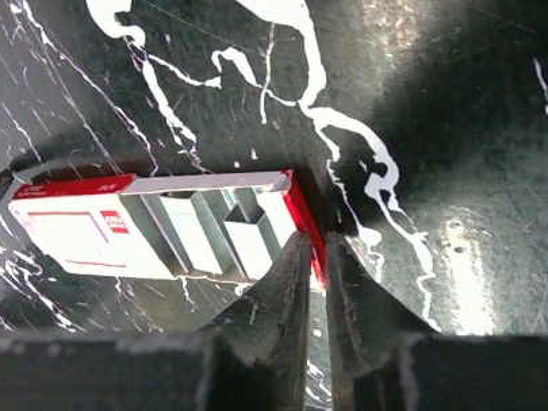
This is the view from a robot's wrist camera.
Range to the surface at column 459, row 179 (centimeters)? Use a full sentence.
The camera sees the surface at column 459, row 179 at a depth of 12.1 cm.

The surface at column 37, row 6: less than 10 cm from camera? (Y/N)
N

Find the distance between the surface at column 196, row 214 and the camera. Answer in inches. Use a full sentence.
The surface at column 196, row 214 appears at a camera distance of 6.5 in.

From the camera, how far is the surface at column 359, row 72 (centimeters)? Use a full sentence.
Measured from the camera, the surface at column 359, row 72 is 11.6 cm away.

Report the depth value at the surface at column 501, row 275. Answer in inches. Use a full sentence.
From the lens, the surface at column 501, row 275 is about 5.3 in away.

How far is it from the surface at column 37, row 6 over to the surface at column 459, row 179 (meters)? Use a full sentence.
The distance from the surface at column 37, row 6 to the surface at column 459, row 179 is 0.125 m.

